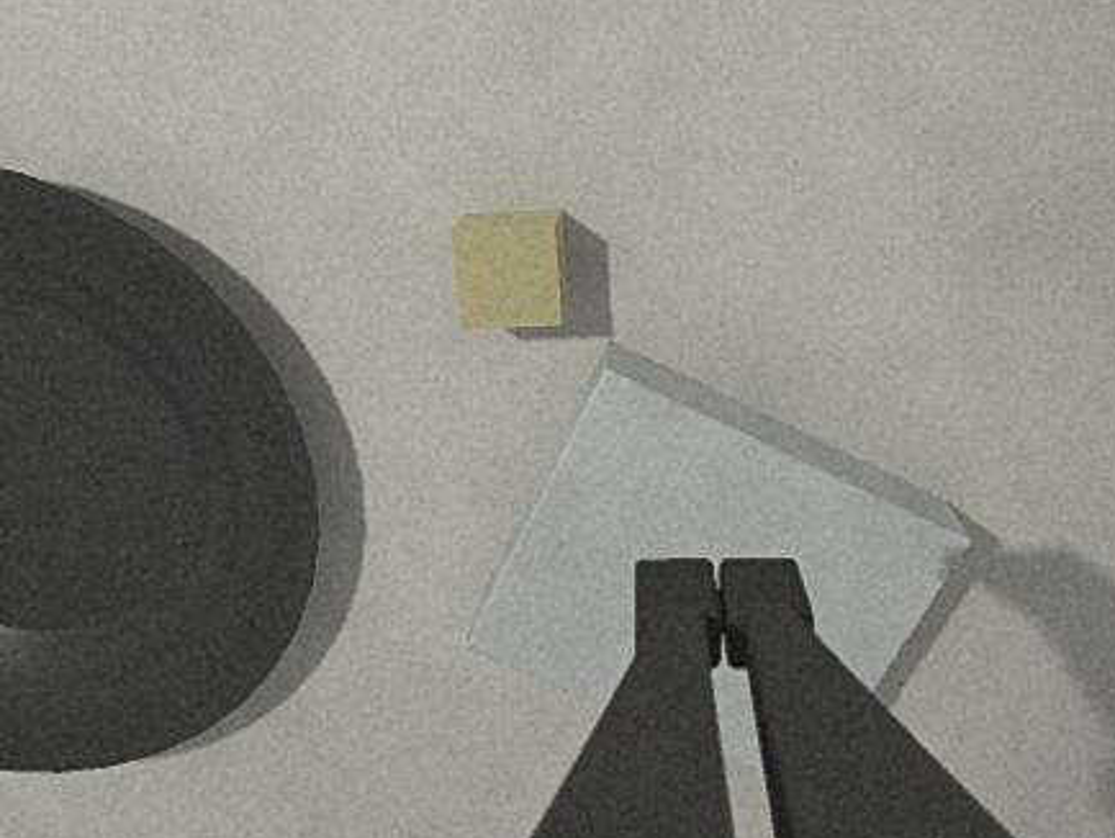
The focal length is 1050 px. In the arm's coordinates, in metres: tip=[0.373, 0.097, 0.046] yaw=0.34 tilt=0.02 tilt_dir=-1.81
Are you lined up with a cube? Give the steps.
Cube: at (509, 268)
Spot straight below the gripper: (679, 314)
Error right in the picture ≈ -0.040 m
Error up in the picture ≈ 0.017 m
Picture right, in the arm's axes = (cos(yaw), sin(yaw)) = (cos(0.34), sin(0.34)) = (0.943, 0.333)
Picture up, in the arm's axes = (-sin(yaw), cos(yaw)) = (-0.333, 0.943)
Move = error right × picture right + error up × picture up = -0.040 × (0.943, 0.333) + 0.017 × (-0.333, 0.943) = (-0.043, 0.003) m
Goal = tip + move = (0.373, 0.097) + (-0.043, 0.003) = (0.330, 0.100) m
Distance to move = √((-0.043)² + 0.003²) = 0.043 m
Lined up (within 0.02 m)? 0.043 ≥ 0.02, so no
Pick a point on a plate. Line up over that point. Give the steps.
Plate: at (134, 492)
Spot straight below the gripper: (679, 314)
Error right in the picture ≈ -0.143 m
Error up in the picture ≈ -0.046 m
Picture right, in the arm's axes = (cos(yaw), sin(yaw)) = (cos(0.34), sin(0.34)) = (0.943, 0.333)
Picture up, in the arm's axes = (-sin(yaw), cos(yaw)) = (-0.333, 0.943)
Move = error right × picture right + error up × picture up = -0.143 × (0.943, 0.333) + (-0.046) × (-0.333, 0.943) = (-0.120, -0.091) m
Goal = tip + move = (0.373, 0.097) + (-0.120, -0.091) = (0.253, 0.006) m
Distance to move = √((-0.120)² + (-0.091)²) = 0.151 m
Already lined up (within 0.02 m)? 0.151 ≥ 0.02, so no
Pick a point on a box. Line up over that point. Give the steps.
Box: at (712, 499)
Spot straight below the gripper: (679, 314)
Error right in the picture ≈ 0.008 m
Error up in the picture ≈ -0.039 m
Picture right, in the arm's axes = (cos(yaw), sin(yaw)) = (cos(0.34), sin(0.34)) = (0.943, 0.333)
Picture up, in the arm's axes = (-sin(yaw), cos(yaw)) = (-0.333, 0.943)
Move = error right × picture right + error up × picture up = 0.008 × (0.943, 0.333) + (-0.039) × (-0.333, 0.943) = (0.021, -0.034) m
Goal = tip + move = (0.373, 0.097) + (0.021, -0.034) = (0.394, 0.063) m
Distance to move = √(0.021² + (-0.034)²) = 0.040 m
Already lined up (within 0.02 m)? 0.040 ≥ 0.02, so no
